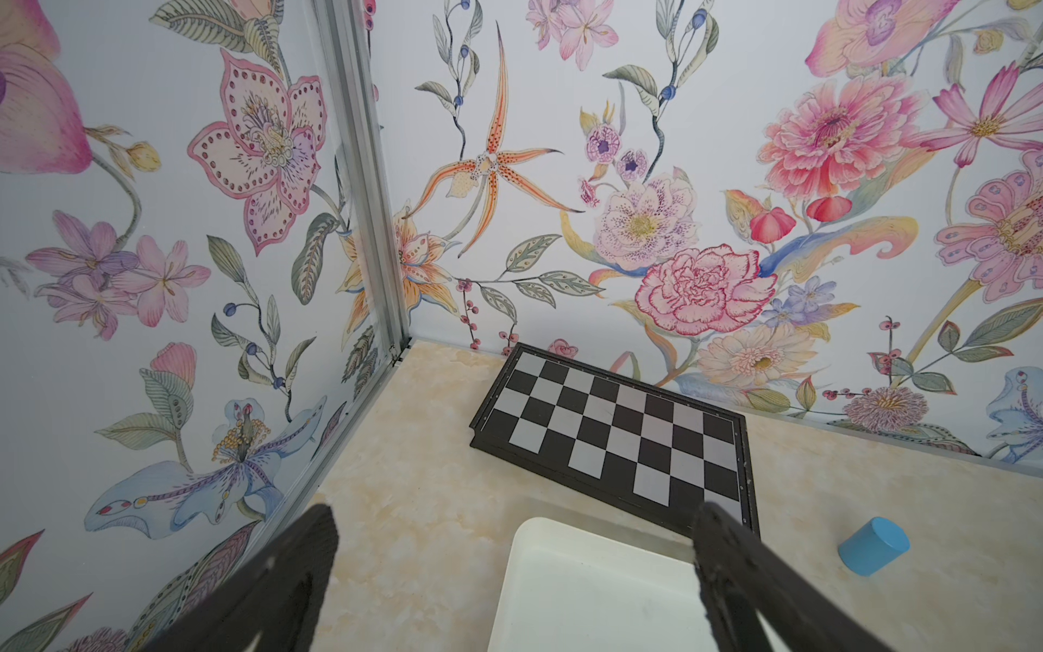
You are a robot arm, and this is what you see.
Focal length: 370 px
<question>Which is wider when you consider the real objects, the black-and-grey chequered board at <653, 451> or the small blue cylinder?</question>
<answer>black-and-grey chequered board</answer>
<question>Relative to the black-and-grey chequered board at <653, 451>, how far left/right, up/down and forward/back is the small blue cylinder at <878, 544>, using the camera's directions? (Unit: centimetres) No need to be exact.</question>
<answer>18 right; 6 down; 8 back</answer>
